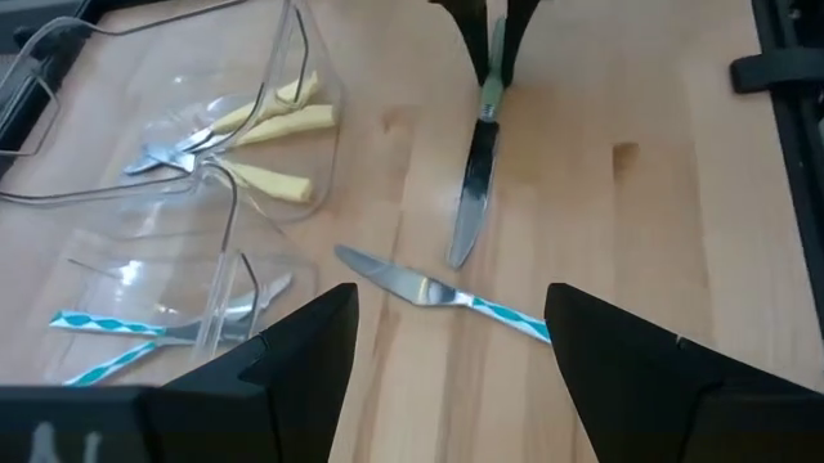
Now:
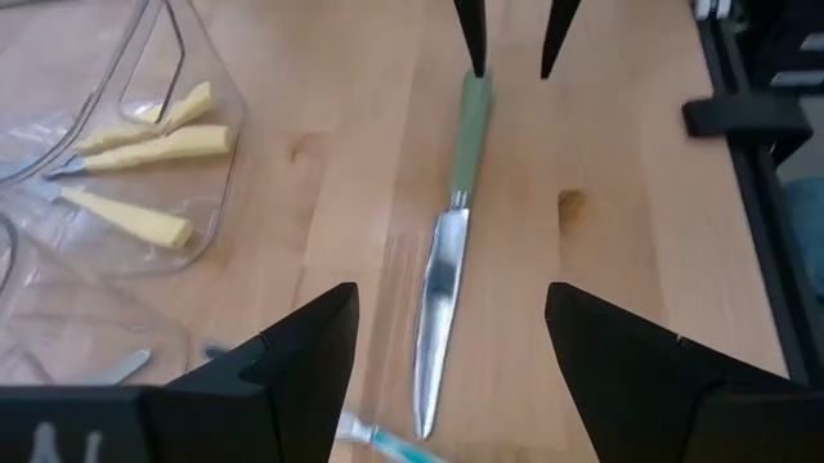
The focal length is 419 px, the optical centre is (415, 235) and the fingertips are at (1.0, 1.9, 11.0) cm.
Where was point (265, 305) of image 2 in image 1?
[371, 244]
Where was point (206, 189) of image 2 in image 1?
[321, 155]
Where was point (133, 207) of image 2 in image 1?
[269, 171]
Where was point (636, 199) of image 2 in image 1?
[681, 151]
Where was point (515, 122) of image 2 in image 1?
[572, 88]
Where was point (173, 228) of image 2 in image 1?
[299, 186]
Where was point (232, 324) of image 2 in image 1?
[348, 258]
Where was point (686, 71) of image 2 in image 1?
[736, 32]
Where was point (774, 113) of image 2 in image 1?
[817, 66]
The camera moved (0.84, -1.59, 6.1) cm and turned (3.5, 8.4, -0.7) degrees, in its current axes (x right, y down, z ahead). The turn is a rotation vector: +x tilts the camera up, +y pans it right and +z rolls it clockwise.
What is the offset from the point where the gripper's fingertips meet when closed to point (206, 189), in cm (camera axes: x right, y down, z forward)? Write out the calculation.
In image 1: (321, 155)
Lens distortion: small
With the camera's turn undone = (321, 155) rotated by (-3.5, -8.4, 0.7) degrees = (256, 177)
Disparity in x = 256 - 206 = 50 px
Pixels from centre = 256 - 415 = -159 px
Depth = (focal length * move right - pixels from centre * move ahead) / disparity = (419 * 0.84 - (-159) * 6.1) / 50 = (351.96 - (-969.9)) / 50 = 1321.86 / 50 = 26.4 cm
Right of the camera = (x - centre x) * depth / focal length = (206 - 415) * 26.4 / 419 = -13.2 cm
Down from the camera = (y - centre y) * depth / focal length = (189 - 235) * 26.4 / 419 = -2.9 cm
Offset = (right, down, depth) - fingertips = (-13.2, -2.9, 26.4) - (1.0, 1.9, 11.0) = (-14.2, -4.8, 15.4) cm
Would the fingertips close on that exact spot? no
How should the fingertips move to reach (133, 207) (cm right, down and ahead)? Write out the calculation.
In image 1: (269, 171)
Lens distortion: small
With the camera's turn undone = (269, 171) rotated by (-3.5, -8.4, 0.7) degrees = (198, 191)
Disparity in x = 198 - 133 = 65 px
Pixels from centre = 198 - 415 = -217 px
Depth = (focal length * move right - pixels from centre * move ahead) / disparity = (419 * 0.84 - (-217) * 6.1) / 65 = (351.96 - (-1323.7)) / 65 = 1675.66 / 65 = 25.8 cm
Right of the camera ~ -17.6 cm
Down from the camera ~ -1.7 cm
Offset = (right, down, depth) - fingertips = (-17.6, -1.7, 25.8) - (1.0, 1.9, 11.0) = (-18.6, -3.6, 14.8) cm
Would the fingertips close on that exact spot? no
